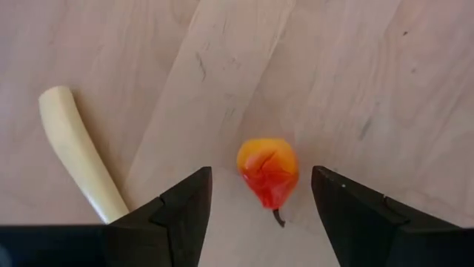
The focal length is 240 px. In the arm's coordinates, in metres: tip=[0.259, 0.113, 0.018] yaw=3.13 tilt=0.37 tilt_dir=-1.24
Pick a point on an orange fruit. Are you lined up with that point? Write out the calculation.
Orange fruit: pixel (268, 170)
Spot straight below the gripper: (261, 176)
Gap right in the image ≈ 0.003 m
Gap up in the image ≈ 0.003 m
Image right, in the arm's axes = (cos(yaw), sin(yaw)) = (cos(3.13), sin(3.13)) = (-1.000, 0.012)
Image up, in the arm's axes = (-sin(yaw), cos(yaw)) = (-0.012, -1.000)
Move = gap right * image right + gap up * image up = 0.003 * (-1.000, 0.012) + 0.003 * (-0.012, -1.000) = (-0.003, -0.003) m
Target = tip + move = (0.259, 0.113) + (-0.003, -0.003) = (0.256, 0.110) m
Length of the move = sqrt((-0.003)^2 + (-0.003)^2) = 0.004 m
Lined up (within 0.02 m)? 0.004 < 0.02, so yes
